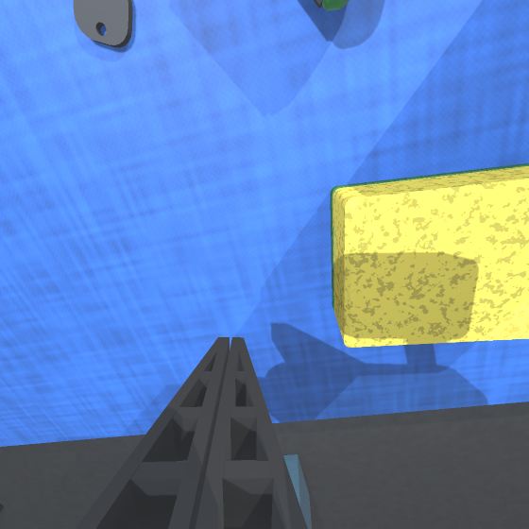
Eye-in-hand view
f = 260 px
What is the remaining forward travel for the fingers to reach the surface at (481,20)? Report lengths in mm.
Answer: 22
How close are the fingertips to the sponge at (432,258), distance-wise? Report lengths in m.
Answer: 0.084
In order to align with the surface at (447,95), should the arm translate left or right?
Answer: right
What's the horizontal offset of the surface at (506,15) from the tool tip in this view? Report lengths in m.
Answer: 0.099 to the right
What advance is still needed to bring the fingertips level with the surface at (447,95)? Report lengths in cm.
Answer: 2.6
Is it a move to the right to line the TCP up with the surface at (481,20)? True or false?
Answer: true
